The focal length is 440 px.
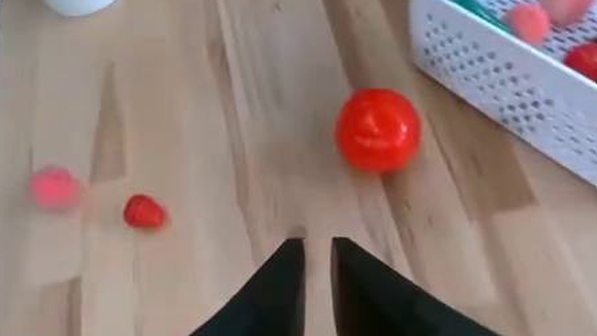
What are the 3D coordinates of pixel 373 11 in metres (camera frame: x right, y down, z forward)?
(0.060, -0.127, 0.361)

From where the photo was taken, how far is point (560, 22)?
12.36 inches

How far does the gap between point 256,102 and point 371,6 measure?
12.6cm

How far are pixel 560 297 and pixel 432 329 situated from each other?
0.777ft

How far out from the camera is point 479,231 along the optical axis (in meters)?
0.274

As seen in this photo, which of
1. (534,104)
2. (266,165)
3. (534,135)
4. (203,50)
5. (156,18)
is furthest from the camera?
(156,18)

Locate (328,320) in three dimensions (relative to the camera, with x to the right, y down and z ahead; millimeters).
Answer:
(18, 93, 265)

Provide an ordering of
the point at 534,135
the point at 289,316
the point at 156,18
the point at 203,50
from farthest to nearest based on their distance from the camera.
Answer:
the point at 156,18 → the point at 203,50 → the point at 534,135 → the point at 289,316

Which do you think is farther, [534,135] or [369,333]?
[534,135]

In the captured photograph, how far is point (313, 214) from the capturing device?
11.62 inches

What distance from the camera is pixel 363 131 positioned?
0.893 ft

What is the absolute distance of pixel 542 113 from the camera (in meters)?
0.255

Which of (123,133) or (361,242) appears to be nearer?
(361,242)

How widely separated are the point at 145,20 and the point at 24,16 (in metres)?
0.138

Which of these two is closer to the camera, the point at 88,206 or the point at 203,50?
the point at 88,206

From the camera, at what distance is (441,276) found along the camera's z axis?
0.874 feet

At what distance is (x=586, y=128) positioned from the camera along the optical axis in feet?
0.774

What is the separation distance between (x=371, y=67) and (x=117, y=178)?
213 millimetres

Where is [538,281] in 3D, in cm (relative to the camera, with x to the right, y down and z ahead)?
(14.0, 6.7, 25.7)

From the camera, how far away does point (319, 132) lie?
32.1 cm

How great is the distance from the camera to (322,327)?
0.866ft

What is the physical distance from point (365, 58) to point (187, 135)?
150 mm

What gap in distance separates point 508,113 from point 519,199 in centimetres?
5.5
